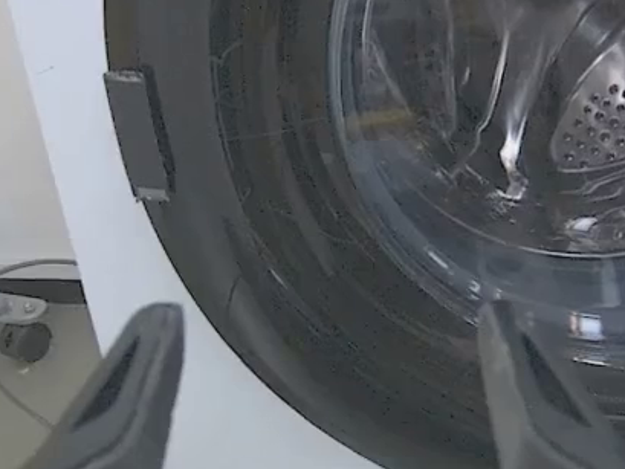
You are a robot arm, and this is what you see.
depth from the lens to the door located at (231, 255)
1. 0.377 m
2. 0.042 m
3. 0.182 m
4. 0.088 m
1
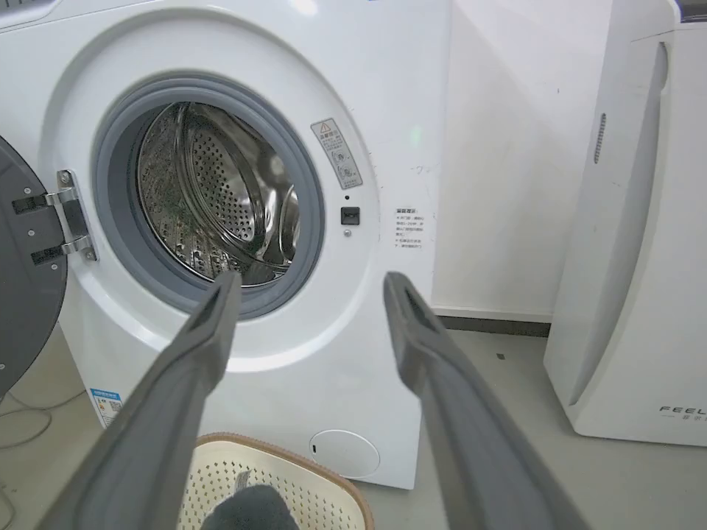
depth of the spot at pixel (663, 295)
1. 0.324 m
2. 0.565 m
2
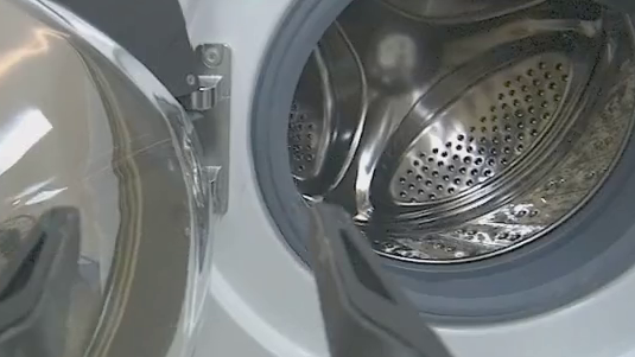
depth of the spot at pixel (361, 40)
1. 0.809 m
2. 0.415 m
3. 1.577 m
1
